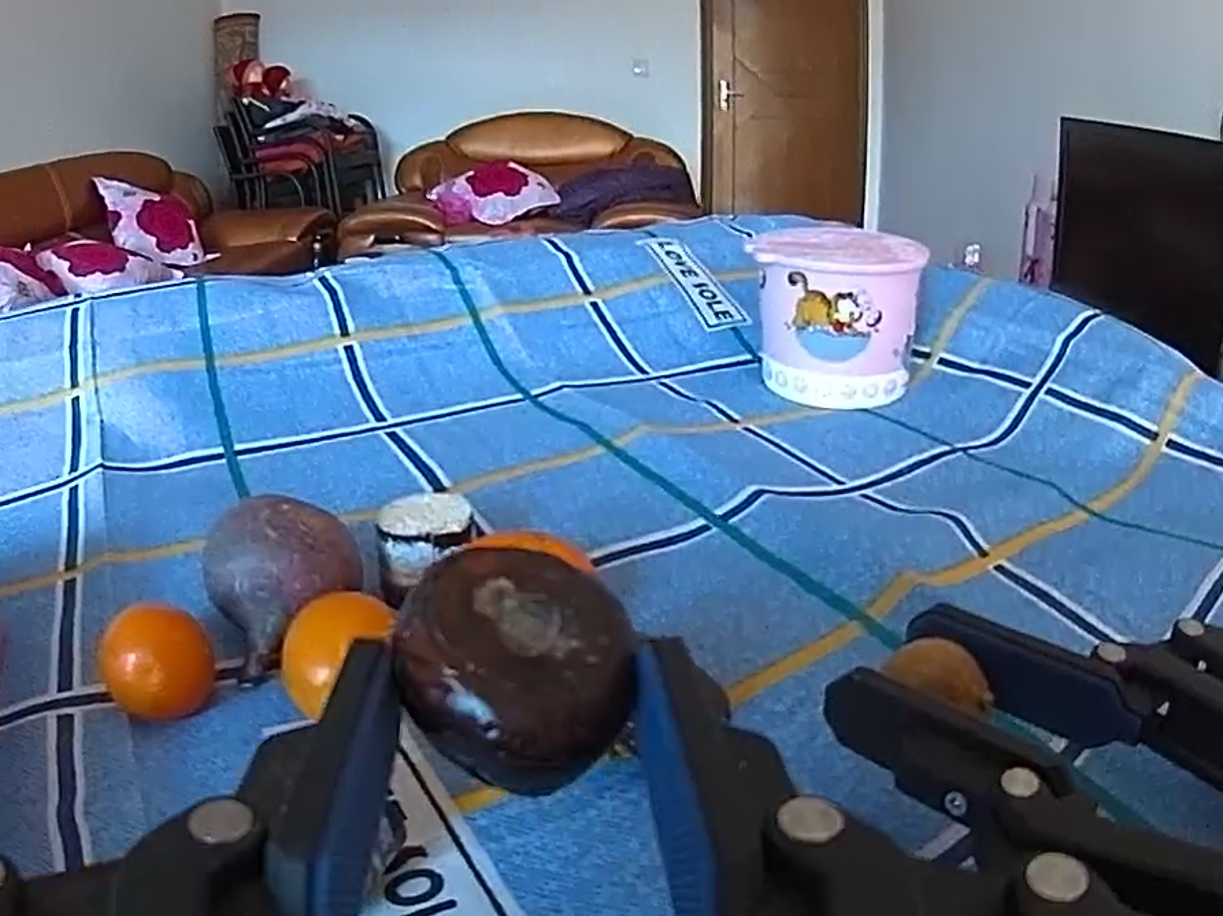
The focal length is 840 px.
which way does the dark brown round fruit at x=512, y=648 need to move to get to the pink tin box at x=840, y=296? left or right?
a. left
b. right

b.

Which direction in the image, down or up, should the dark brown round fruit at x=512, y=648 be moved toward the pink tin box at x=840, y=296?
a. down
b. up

b.

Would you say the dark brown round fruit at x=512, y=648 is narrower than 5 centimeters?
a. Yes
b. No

a.

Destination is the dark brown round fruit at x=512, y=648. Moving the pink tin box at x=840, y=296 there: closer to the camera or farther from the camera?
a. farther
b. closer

b.

